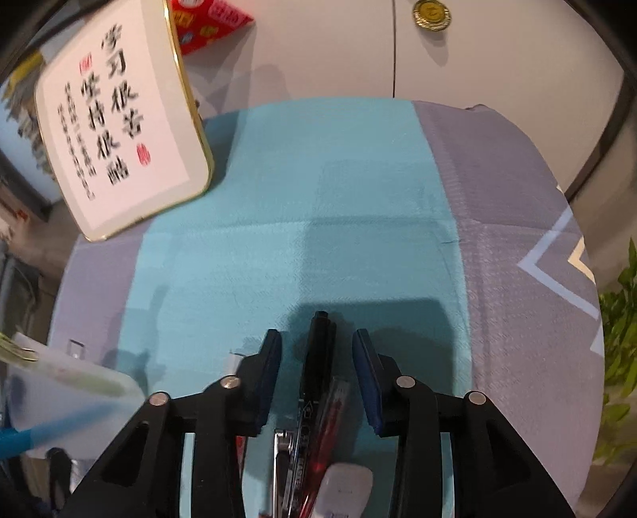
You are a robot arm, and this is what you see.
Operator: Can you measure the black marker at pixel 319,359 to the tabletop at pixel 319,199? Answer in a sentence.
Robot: In the real scene, the black marker at pixel 319,359 and the tabletop at pixel 319,199 are separated by 4.3 inches, point to point.
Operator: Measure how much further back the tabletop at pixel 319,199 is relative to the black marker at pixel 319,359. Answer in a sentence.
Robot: Compared with the black marker at pixel 319,359, the tabletop at pixel 319,199 is farther from the lens by 2.1 inches.
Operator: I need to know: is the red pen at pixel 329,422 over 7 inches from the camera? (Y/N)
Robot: N
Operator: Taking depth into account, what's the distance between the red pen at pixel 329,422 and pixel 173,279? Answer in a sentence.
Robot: The Euclidean distance from the red pen at pixel 329,422 to pixel 173,279 measures 5.6 inches.
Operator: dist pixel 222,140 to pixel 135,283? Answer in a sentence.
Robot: In the real scene, pixel 222,140 and pixel 135,283 are separated by 6.8 inches, point to point.
